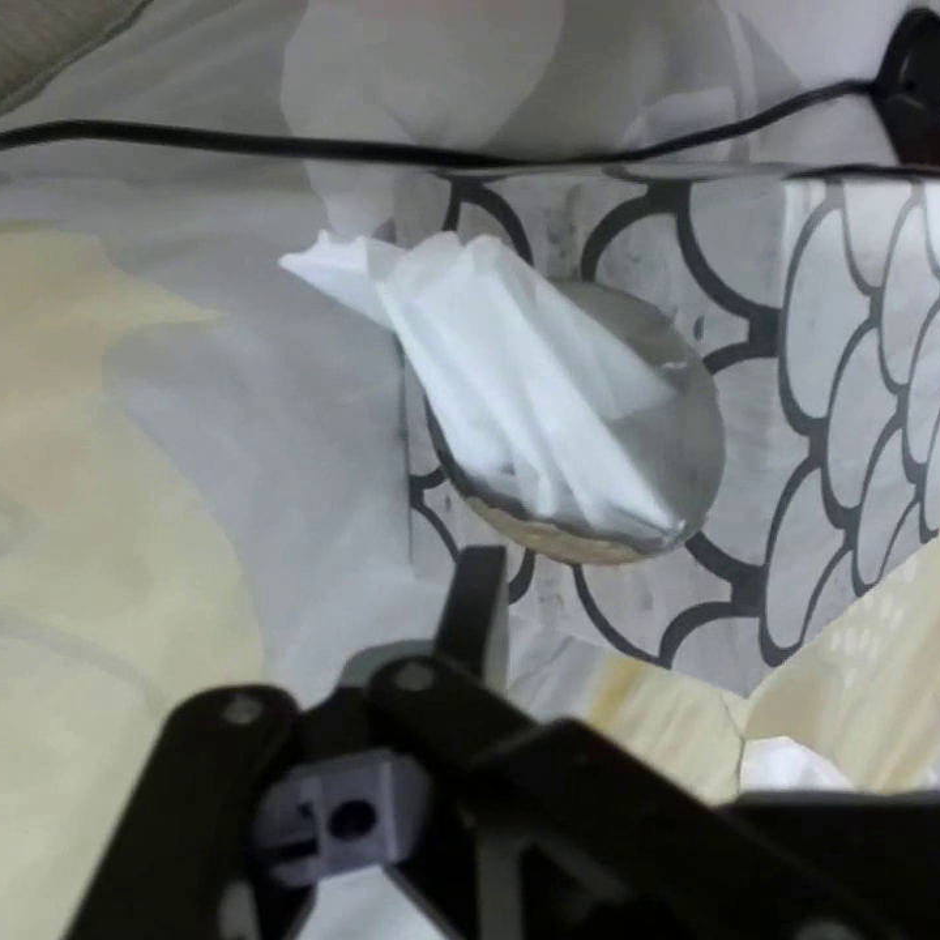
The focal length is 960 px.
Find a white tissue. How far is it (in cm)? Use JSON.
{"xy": [528, 374], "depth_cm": 19.7}
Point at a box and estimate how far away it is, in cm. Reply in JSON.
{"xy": [800, 265], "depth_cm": 19.4}
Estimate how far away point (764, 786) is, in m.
0.440
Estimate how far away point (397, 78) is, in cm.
26.9
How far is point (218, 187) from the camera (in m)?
0.251
